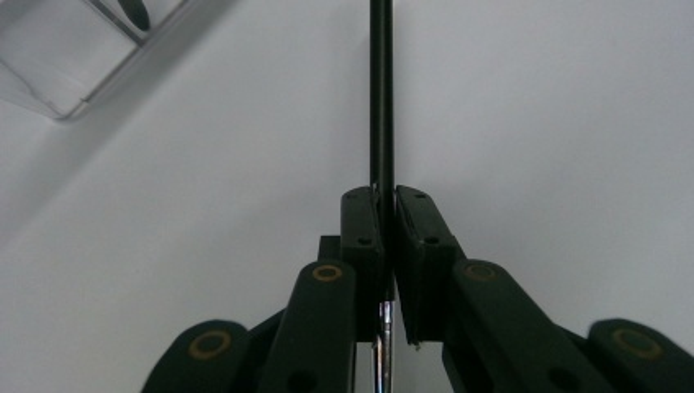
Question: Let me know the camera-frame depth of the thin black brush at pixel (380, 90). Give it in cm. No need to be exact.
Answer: 10 centimetres, roughly.

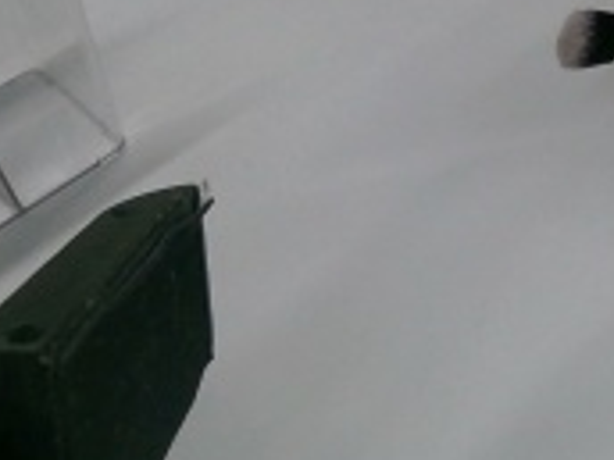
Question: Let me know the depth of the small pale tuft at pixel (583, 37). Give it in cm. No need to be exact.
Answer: 14 centimetres, roughly.

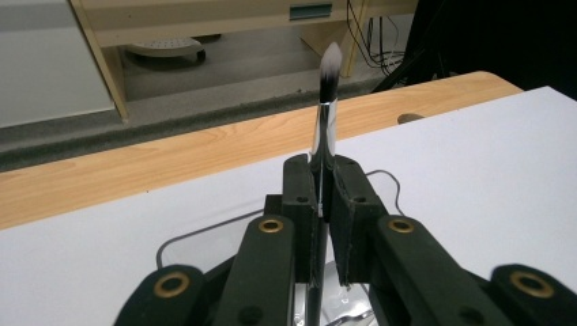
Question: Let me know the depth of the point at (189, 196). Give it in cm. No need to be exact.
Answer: 28 centimetres, roughly.

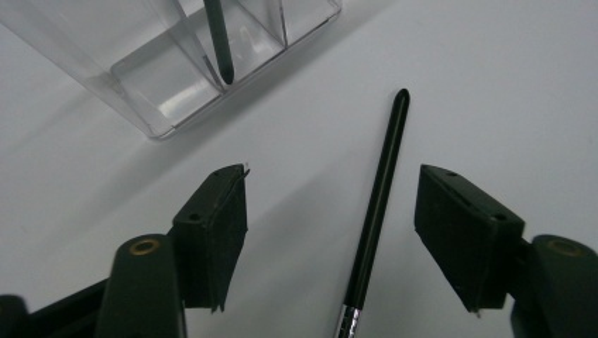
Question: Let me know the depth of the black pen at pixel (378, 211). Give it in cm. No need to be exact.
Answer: 13 centimetres, roughly.

